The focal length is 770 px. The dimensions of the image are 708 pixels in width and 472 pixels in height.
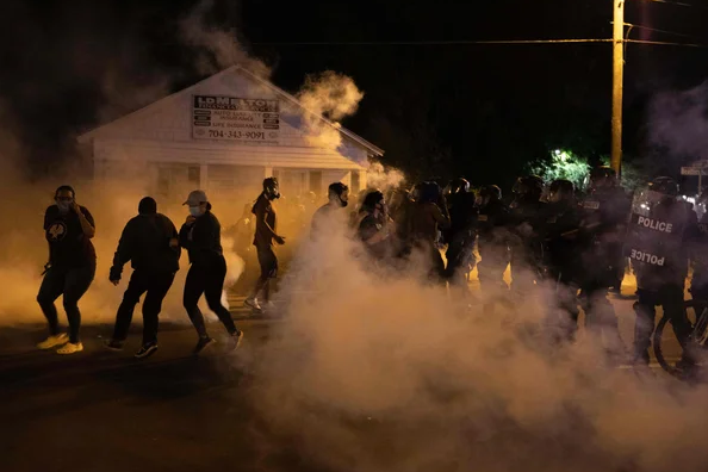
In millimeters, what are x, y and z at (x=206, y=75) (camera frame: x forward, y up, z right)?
(21013, 4369, -4013)

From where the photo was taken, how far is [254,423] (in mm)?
5066

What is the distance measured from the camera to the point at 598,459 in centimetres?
443

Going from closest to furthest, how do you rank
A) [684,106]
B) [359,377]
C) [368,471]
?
[368,471], [359,377], [684,106]

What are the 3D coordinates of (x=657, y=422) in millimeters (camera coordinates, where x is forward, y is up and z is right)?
(5079, -1234, 2006)

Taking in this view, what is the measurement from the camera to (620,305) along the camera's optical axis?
436 inches

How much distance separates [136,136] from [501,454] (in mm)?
17322

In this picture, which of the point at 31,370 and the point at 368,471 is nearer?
the point at 368,471

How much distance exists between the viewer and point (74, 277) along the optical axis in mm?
7058

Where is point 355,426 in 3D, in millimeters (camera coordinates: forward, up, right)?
(5014, -1244, 12)

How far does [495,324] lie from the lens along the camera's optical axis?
8112 millimetres

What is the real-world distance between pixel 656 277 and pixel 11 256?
10.6 m

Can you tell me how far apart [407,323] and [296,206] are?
8.80 m

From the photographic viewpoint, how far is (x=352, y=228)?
27.9 ft

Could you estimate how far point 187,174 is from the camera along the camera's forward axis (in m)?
20.8

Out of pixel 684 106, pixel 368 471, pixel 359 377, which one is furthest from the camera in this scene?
pixel 684 106

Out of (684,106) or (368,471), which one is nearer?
(368,471)

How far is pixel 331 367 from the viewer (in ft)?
21.2

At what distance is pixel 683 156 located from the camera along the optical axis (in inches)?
1020

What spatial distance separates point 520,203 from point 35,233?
9125 millimetres

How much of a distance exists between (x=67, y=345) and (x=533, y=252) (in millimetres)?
4698

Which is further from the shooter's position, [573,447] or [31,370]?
[31,370]

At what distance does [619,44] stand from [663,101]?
334 inches
